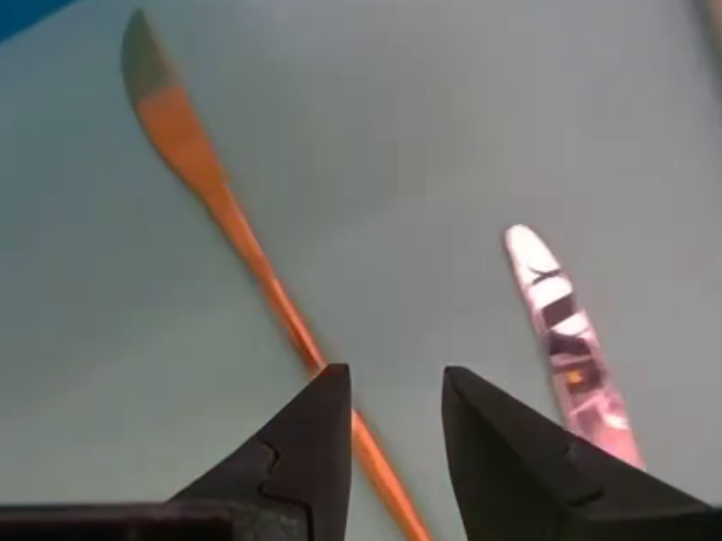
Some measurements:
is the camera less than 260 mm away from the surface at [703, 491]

Yes.

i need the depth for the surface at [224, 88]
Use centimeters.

Around 16.2 cm.

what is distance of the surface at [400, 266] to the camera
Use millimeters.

172 mm from the camera.

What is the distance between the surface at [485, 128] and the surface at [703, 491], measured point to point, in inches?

That's roughly 5.7 in.

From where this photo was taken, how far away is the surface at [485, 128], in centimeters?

Around 17.0 cm.

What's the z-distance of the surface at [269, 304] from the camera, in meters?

Estimated at 0.168 m.

